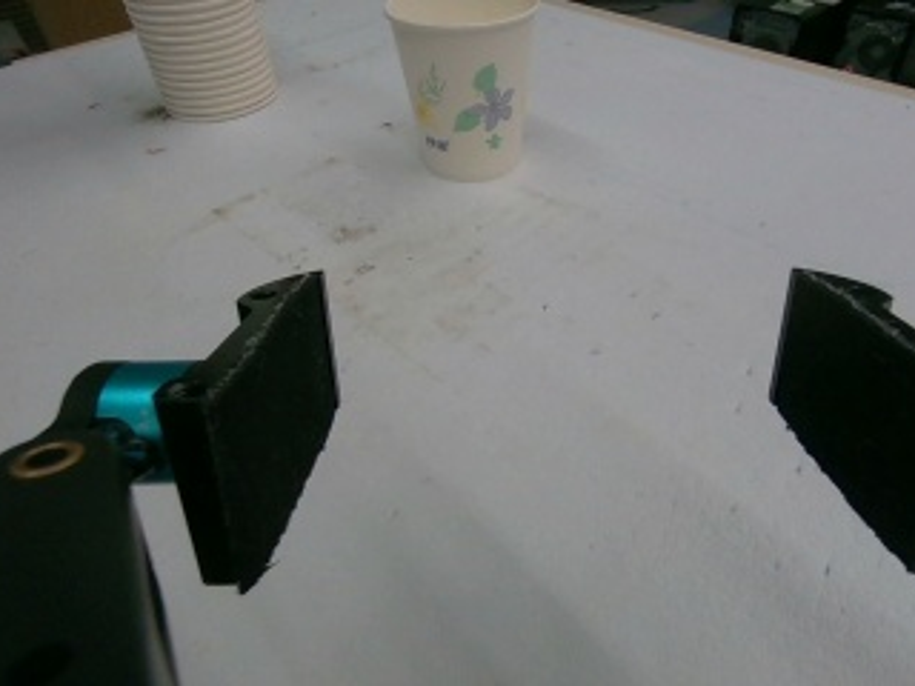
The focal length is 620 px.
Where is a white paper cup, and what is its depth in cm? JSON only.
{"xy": [461, 35], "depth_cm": 27.0}
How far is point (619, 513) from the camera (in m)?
0.19
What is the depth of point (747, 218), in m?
0.29
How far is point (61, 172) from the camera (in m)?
0.35
